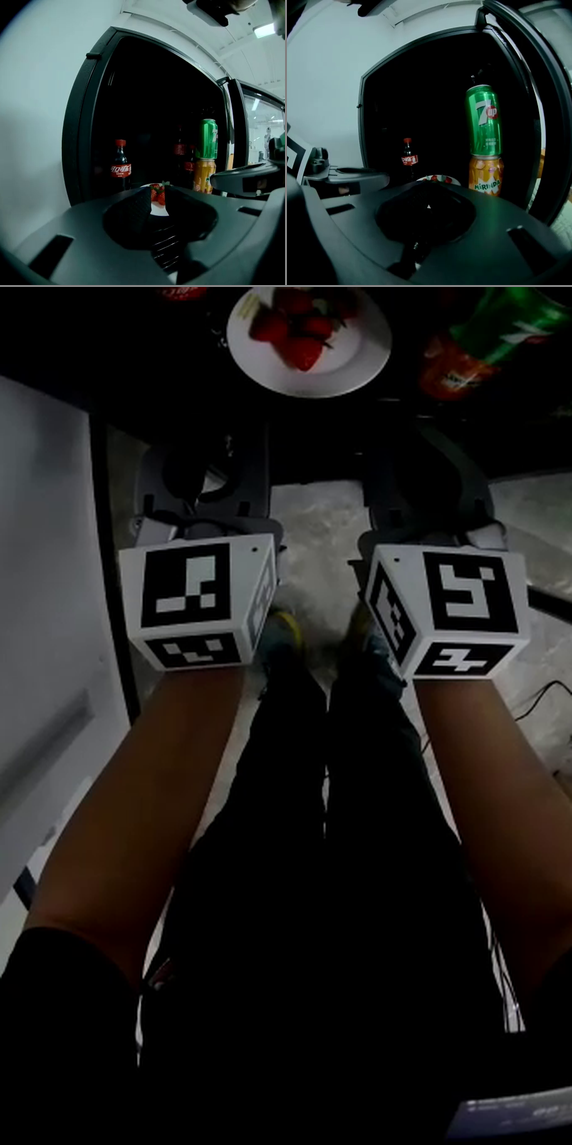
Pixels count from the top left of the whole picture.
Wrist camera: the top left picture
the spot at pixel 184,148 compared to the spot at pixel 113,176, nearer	the spot at pixel 113,176
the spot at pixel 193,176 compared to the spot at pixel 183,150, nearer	the spot at pixel 193,176
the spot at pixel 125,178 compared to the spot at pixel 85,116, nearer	the spot at pixel 85,116
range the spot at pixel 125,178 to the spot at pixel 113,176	3 cm
